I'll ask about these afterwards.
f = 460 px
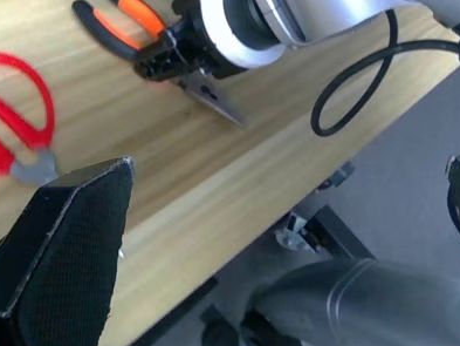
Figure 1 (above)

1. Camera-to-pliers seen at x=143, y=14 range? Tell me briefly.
Looks like 362 millimetres.
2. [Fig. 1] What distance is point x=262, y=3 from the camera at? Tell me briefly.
Its depth is about 232 millimetres.
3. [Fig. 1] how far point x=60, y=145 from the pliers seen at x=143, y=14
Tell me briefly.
About 127 millimetres, straight-line.
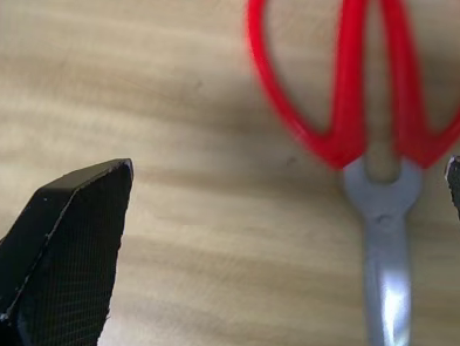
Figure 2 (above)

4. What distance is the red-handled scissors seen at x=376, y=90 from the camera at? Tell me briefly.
Around 160 millimetres.
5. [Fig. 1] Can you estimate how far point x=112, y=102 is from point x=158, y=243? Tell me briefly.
My estimate is 110 millimetres.
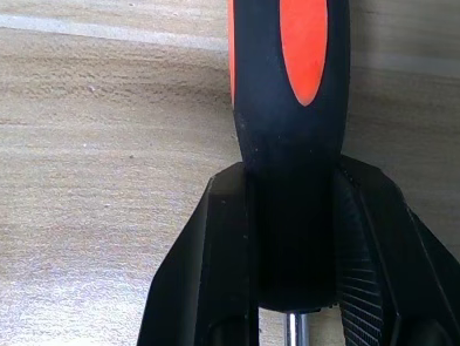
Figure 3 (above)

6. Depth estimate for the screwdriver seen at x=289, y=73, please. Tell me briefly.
Depth: 84 millimetres.
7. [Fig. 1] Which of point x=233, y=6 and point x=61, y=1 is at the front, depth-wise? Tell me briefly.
Point x=233, y=6 is nearer the lens.
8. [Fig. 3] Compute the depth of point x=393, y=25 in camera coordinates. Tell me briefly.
Roughly 114 millimetres from the viewpoint.
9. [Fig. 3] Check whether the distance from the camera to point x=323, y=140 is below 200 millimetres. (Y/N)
Y
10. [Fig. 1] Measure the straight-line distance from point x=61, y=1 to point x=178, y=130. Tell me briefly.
My estimate is 140 millimetres.
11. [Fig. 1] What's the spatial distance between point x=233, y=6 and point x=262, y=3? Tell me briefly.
My estimate is 26 millimetres.
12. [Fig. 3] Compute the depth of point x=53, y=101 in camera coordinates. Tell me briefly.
It's 118 millimetres away.
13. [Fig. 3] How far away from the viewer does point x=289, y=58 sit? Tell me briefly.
It's about 84 millimetres away.
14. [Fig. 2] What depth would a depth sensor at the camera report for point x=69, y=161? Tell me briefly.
That's 159 millimetres.
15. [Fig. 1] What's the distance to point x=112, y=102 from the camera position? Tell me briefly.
It's roughly 339 millimetres from the lens.
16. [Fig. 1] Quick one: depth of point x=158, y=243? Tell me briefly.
Somewhere near 306 millimetres.
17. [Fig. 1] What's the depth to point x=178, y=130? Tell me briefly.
I'd estimate 348 millimetres.
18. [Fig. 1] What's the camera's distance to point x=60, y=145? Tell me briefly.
Somewhere near 310 millimetres.
